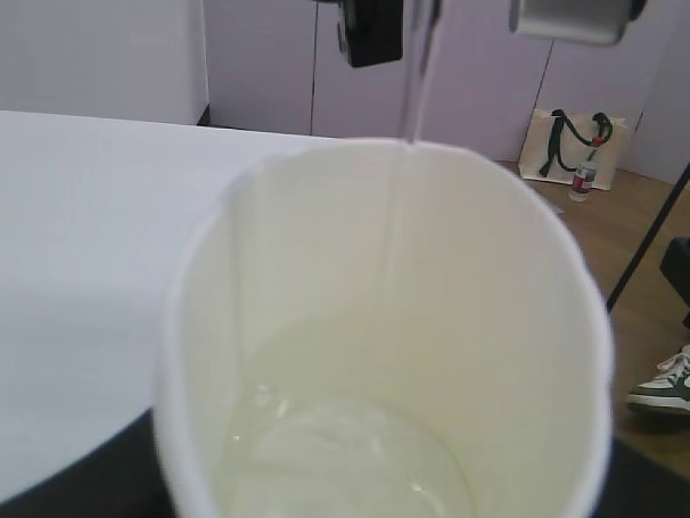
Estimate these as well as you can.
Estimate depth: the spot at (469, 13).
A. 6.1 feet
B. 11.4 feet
A.

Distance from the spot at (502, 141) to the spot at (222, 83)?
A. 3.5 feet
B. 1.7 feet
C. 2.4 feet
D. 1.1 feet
A.

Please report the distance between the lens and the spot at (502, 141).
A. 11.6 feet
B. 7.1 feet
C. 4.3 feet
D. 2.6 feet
B.

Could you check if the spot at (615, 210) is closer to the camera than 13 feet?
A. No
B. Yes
B.

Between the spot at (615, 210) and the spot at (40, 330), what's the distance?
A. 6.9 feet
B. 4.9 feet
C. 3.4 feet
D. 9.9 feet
A.

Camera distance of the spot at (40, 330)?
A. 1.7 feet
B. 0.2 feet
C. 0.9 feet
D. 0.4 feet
C.

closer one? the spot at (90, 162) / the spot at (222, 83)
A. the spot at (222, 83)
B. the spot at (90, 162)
B.

